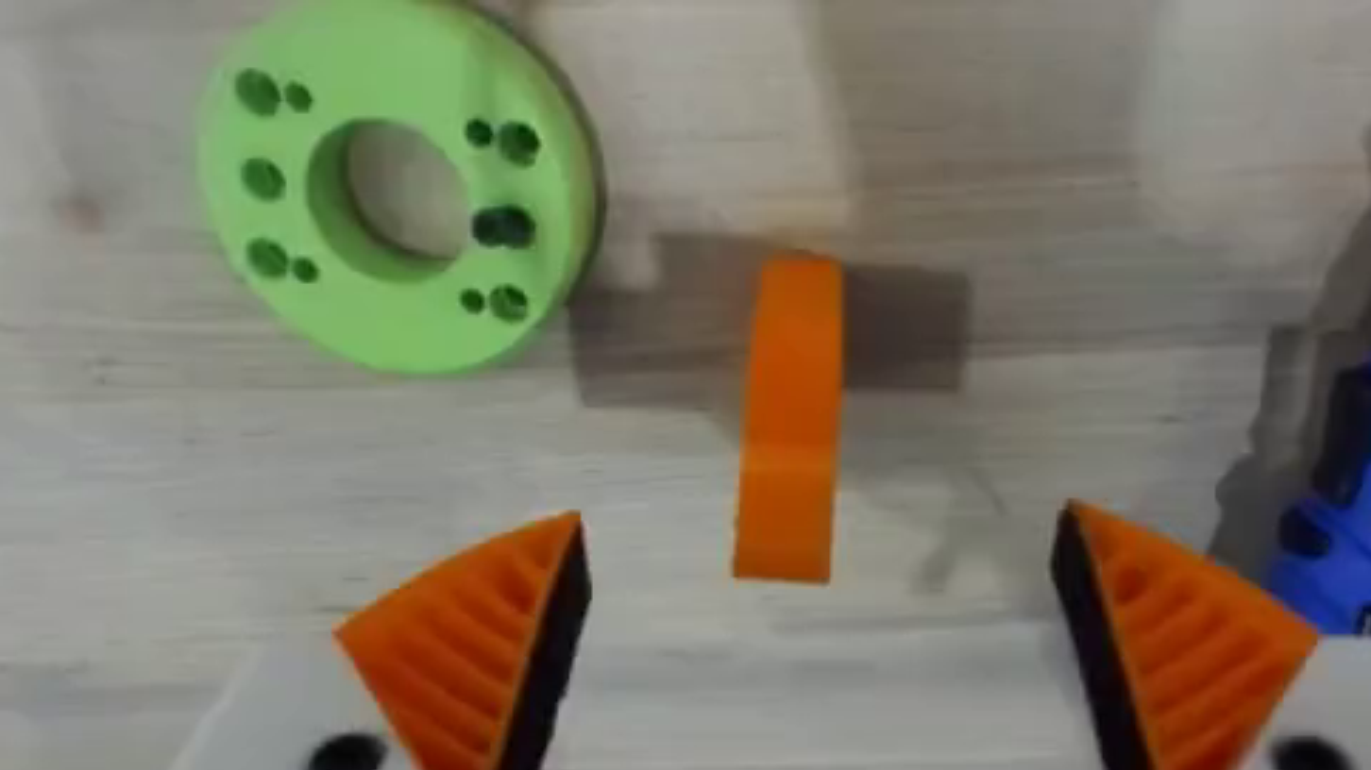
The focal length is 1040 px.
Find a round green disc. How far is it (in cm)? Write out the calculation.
Location: (346, 66)
Edges: (205, 186), (599, 186)
Span in pixels = 599 - 205 = 394 px
Real span ≈ 9.0 cm
Distance = focal length × real span / span in pixels = 1040 × 9.0 / 394 = 23.8 cm
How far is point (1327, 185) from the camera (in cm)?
25.1
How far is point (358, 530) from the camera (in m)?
0.307
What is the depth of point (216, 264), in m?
0.269
